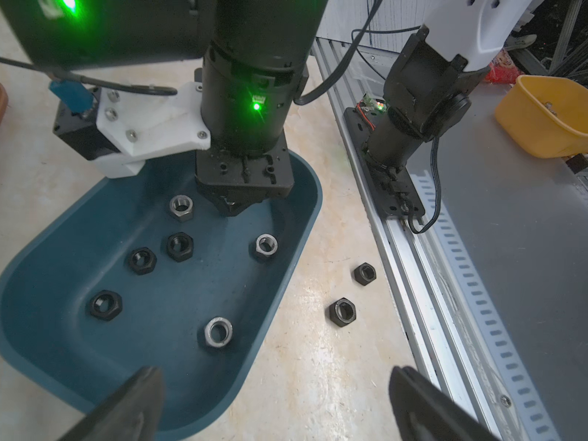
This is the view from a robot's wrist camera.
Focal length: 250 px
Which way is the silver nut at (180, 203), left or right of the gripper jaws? Easy: left.
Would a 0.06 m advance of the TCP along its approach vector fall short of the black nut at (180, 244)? Yes.
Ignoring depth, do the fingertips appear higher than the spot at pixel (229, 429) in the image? Yes.
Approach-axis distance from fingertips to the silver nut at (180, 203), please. I'd say 18.9 cm.
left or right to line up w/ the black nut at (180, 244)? It's left for the black nut at (180, 244).
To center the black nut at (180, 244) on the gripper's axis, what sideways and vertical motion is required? Move the gripper 8.7 cm to the left and 3.2 cm down.
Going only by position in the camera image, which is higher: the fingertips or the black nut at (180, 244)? The black nut at (180, 244) is higher in the camera image.
